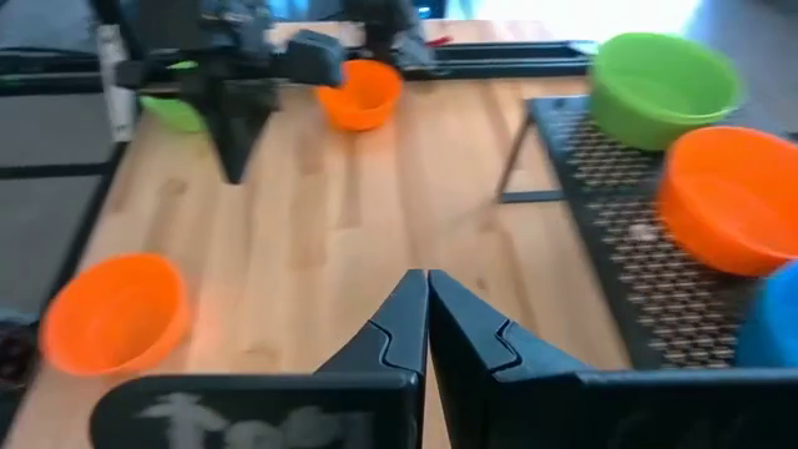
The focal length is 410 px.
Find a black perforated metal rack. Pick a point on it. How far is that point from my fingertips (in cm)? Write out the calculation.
Where the fingertips would meet: pixel (435, 293), depth: about 10.9 cm
Black perforated metal rack: pixel (677, 301), depth: about 27.8 cm
Ahead = object depth - fingertip depth = 27.8 - 10.9 = 16.9 cm
Right of the fingertips: about 18.5 cm
Down from the fingertips: about 3.5 cm
Distance = sqrt(ahead^2 + right^2 + down^2) = sqrt(16.9^2 + 18.5^2 + 3.5^2) = 25.3 cm
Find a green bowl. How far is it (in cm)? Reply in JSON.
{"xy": [666, 87], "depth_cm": 38.2}
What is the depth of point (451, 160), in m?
0.560
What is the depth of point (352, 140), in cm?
57.8
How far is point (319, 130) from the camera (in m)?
0.588
